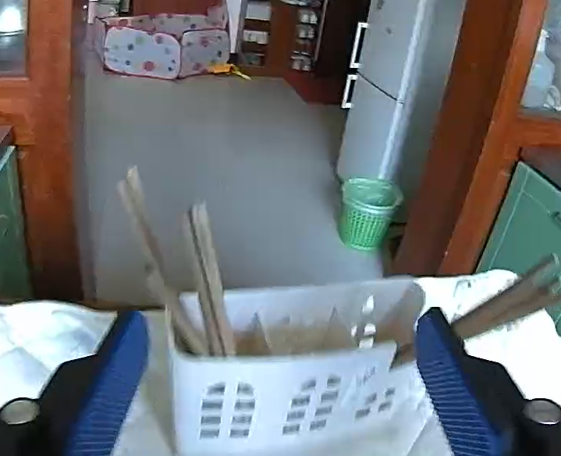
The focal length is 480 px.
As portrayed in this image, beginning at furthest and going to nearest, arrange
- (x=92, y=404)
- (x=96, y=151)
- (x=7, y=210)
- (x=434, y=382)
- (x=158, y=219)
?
(x=96, y=151), (x=158, y=219), (x=7, y=210), (x=434, y=382), (x=92, y=404)

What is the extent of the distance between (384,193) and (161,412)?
181.1cm

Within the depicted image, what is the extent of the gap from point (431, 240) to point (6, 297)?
1279 mm

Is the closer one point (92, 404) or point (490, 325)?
point (92, 404)

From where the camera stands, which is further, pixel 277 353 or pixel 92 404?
pixel 277 353

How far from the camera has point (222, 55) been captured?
162.20 inches

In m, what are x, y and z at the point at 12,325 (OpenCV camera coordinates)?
(-0.277, 0.105, 0.437)

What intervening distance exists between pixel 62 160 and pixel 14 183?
0.131 m

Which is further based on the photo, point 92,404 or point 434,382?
point 434,382

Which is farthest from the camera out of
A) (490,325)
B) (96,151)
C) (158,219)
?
(96,151)

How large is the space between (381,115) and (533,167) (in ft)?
3.206

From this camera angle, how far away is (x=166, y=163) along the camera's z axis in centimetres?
253.4

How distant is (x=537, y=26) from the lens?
109.9 centimetres

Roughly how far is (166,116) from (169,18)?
1.526m

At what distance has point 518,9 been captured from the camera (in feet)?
3.531

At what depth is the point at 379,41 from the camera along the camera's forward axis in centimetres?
208.7

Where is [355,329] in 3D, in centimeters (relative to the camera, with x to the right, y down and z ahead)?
(6.1, 8.3, 38.7)

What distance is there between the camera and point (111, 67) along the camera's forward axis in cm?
370.5

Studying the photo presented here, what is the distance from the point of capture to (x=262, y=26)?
13.555 feet

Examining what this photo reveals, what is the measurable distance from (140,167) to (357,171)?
1124 mm

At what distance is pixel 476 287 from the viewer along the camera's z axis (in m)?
0.602

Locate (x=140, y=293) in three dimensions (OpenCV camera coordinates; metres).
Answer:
(-0.505, 0.242, 1.678)

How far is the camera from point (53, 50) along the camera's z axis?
2.864ft
